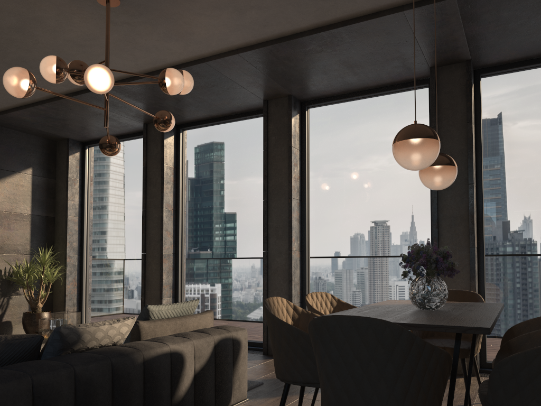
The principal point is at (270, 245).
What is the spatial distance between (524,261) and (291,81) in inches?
117

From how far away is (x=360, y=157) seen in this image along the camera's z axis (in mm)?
5276

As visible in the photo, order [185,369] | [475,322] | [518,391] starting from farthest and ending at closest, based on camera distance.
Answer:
1. [185,369]
2. [475,322]
3. [518,391]

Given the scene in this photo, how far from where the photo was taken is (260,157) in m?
5.90

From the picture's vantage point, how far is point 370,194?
5.20 m

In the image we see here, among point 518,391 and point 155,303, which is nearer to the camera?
point 518,391

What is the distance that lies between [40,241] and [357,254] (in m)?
4.86

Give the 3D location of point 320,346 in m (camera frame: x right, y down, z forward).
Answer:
(0.19, 0.39, 1.79)

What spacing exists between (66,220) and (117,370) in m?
5.55

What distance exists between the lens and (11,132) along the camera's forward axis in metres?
6.75

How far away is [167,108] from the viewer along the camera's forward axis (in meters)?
5.85

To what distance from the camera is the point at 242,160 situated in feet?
19.8

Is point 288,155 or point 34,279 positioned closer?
point 288,155

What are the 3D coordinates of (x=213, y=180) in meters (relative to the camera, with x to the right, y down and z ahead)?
(-0.77, -0.87, 6.24)

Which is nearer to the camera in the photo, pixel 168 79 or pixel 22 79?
pixel 22 79

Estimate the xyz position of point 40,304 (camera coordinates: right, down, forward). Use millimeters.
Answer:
(-3256, 836, 6617)

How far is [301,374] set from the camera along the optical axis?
2450 millimetres

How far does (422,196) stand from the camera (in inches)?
194

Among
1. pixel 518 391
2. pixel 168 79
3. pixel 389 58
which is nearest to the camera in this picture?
pixel 518 391

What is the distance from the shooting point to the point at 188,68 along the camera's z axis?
470 centimetres

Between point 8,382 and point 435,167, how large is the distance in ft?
8.36

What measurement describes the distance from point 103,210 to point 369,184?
4.19 meters

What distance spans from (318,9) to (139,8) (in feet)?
4.66
